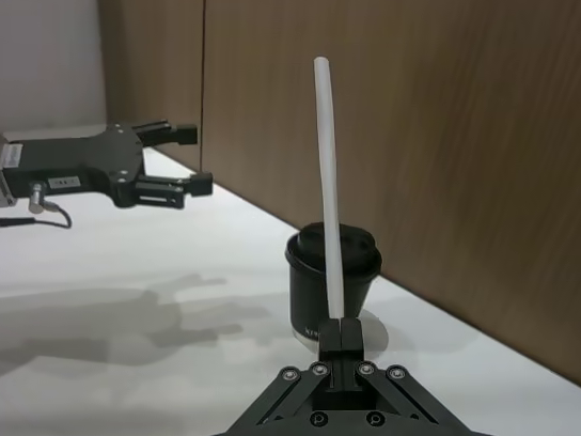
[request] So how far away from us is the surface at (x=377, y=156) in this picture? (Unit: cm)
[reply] 50.4 cm
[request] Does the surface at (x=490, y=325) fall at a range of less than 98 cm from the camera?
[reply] yes
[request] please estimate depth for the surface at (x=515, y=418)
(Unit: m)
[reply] 0.355 m
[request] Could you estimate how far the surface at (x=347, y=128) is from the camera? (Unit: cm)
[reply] 52.5 cm
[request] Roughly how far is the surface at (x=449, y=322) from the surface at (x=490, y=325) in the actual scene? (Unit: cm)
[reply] 4.5 cm
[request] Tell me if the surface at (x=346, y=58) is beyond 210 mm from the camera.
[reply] yes
